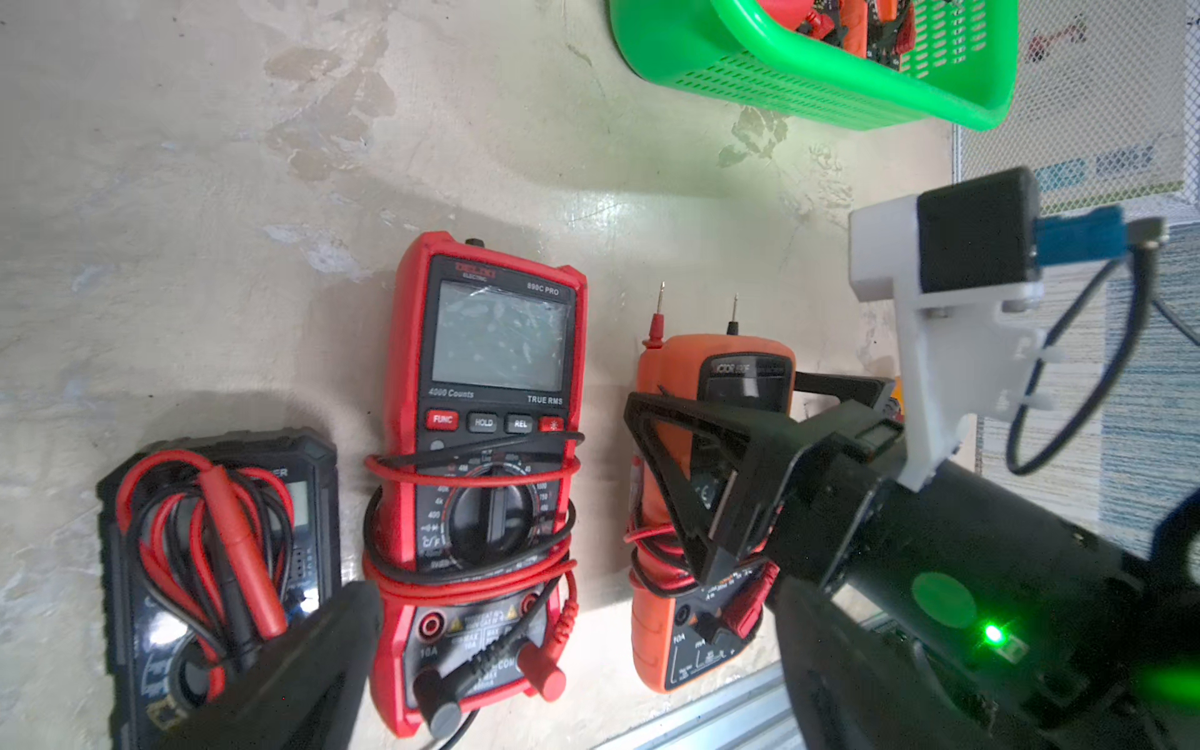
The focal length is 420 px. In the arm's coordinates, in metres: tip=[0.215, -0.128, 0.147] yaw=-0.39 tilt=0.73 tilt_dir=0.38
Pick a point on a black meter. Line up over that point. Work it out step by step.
Black meter: at (299, 460)
Where the gripper would land: (468, 506)
Offset right in the image: about -0.055 m
Offset up in the image: about 0.018 m
Image right, in the arm's axes = (cos(yaw), sin(yaw)) = (cos(-0.39), sin(-0.39)) = (0.925, -0.380)
Image up, in the arm's axes = (-sin(yaw), cos(yaw)) = (0.380, 0.925)
Move = offset right * image right + offset up * image up = -0.055 * (0.925, -0.380) + 0.018 * (0.380, 0.925) = (-0.044, 0.038) m
New position = tip + move = (0.215, -0.128) + (-0.044, 0.038) = (0.171, -0.090) m
Length of the move = sqrt((-0.044)^2 + 0.038^2) = 0.058 m
Lined up before moving (within 0.02 m)? 0.058 >= 0.02, so no
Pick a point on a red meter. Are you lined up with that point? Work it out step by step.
Red meter: at (485, 454)
Where the gripper would land: (468, 506)
Offset right in the image: about 0.005 m
Offset up in the image: about 0.018 m
Image right, in the arm's axes = (cos(yaw), sin(yaw)) = (cos(-0.39), sin(-0.39)) = (0.925, -0.380)
Image up, in the arm's axes = (-sin(yaw), cos(yaw)) = (0.380, 0.925)
Move = offset right * image right + offset up * image up = 0.005 * (0.925, -0.380) + 0.018 * (0.380, 0.925) = (0.011, 0.015) m
New position = tip + move = (0.215, -0.128) + (0.011, 0.015) = (0.226, -0.113) m
Length of the move = sqrt(0.011^2 + 0.015^2) = 0.019 m
Lined up (within 0.02 m)? 0.019 < 0.02, so yes
